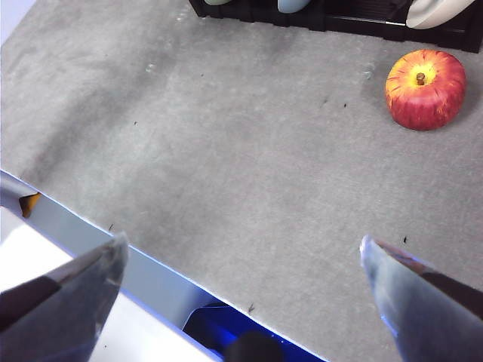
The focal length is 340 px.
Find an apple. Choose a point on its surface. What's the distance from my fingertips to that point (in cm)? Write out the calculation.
Where the fingertips would meet: at (247, 245), depth ≈ 13.4 cm
Apple: at (424, 88), depth ≈ 30.6 cm
Ahead = object depth − fingertip depth = 30.6 − 13.4 = 17.2 cm
Right of the fingertips ≈ 15.8 cm
Down from the fingertips ≈ -10.8 cm
Total distance = √(ahead² + right² + down²) = √(17.2² + 15.8² + (-10.8)²) = 25.7 cm
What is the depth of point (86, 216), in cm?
47.1
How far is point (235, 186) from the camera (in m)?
0.41
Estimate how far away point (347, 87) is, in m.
0.41
